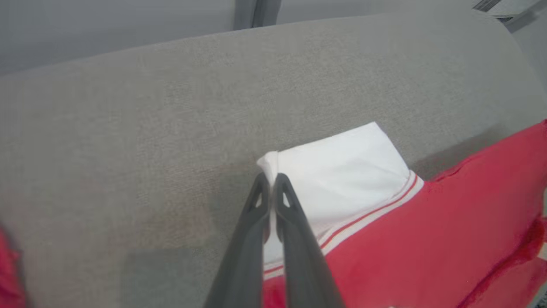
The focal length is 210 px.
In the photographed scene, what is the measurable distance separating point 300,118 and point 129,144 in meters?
0.15

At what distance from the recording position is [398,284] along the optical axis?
0.18 metres

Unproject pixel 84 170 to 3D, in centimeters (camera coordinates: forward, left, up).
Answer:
(15.5, 14.0, -1.2)

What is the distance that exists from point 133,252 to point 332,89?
0.24m

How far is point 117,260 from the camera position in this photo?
143 mm

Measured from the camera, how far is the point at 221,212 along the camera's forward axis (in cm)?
17.0

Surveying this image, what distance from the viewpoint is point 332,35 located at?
0.887ft

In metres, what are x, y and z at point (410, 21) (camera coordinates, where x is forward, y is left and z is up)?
(0.336, -0.217, 0.210)

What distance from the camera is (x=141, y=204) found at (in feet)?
0.52

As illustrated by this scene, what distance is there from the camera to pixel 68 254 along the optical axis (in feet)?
0.45

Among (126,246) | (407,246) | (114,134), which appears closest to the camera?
(126,246)

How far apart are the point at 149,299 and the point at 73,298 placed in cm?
4.8

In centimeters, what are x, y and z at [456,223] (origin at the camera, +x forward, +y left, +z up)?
(21.2, -19.2, -7.2)

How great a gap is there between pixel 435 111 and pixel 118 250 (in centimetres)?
37.4

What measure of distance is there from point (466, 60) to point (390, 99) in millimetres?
221

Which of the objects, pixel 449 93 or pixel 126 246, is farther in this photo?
pixel 449 93

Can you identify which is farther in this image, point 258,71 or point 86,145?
point 258,71

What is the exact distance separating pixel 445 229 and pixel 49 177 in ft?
1.15

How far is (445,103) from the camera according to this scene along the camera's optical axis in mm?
292

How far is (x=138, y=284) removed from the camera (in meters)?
0.14

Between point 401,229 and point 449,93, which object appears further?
point 449,93

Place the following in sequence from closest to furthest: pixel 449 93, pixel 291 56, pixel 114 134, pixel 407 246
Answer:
pixel 114 134 → pixel 407 246 → pixel 291 56 → pixel 449 93

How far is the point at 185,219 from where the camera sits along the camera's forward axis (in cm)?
16.2
